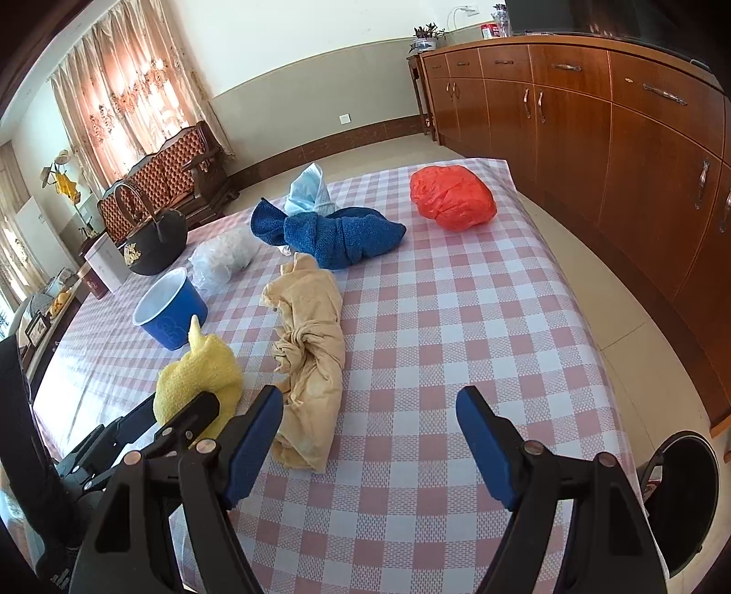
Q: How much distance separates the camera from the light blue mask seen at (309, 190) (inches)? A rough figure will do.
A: The light blue mask seen at (309, 190) sits about 10 inches away.
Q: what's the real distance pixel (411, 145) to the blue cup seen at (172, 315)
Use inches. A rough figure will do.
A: About 90 inches apart.
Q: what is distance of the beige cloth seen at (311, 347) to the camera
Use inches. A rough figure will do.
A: Roughly 6 inches from the viewpoint.
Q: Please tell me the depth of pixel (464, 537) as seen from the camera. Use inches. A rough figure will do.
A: Approximately 4 inches.
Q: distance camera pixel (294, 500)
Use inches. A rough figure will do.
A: The camera is 5 inches from pixel (294, 500).
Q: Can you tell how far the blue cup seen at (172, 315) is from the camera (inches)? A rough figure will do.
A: Estimated at 9 inches.
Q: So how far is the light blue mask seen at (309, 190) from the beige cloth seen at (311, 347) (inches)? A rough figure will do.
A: Roughly 7 inches in a straight line.
